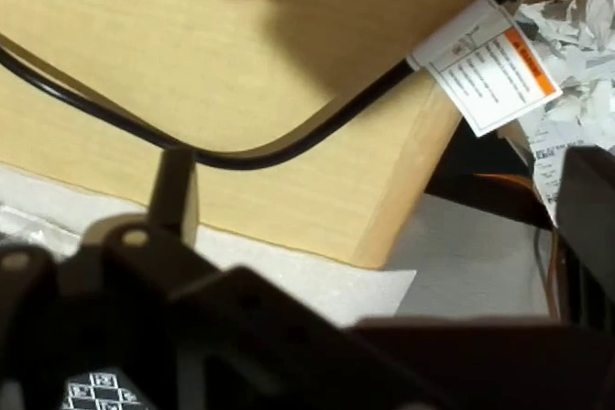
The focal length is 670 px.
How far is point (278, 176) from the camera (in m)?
0.400
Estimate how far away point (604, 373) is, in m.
0.087
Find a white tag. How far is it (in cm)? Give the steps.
Position in the image: (478, 59)
Endpoints: (451, 99), (526, 40)
Size in pixels = √((526 - 451)² + (99 - 40)²) = 95 px
True size ≈ 4.4 cm
Depth = focal length · true size / size in pixels = 670 · 4.4 / 95 = 31.0 cm
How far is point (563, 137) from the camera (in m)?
0.713
